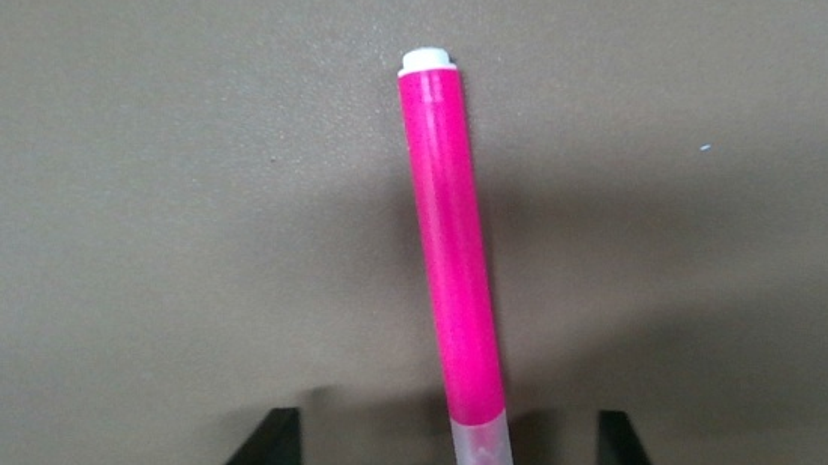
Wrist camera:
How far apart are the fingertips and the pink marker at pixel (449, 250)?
Estimated at 57 mm.

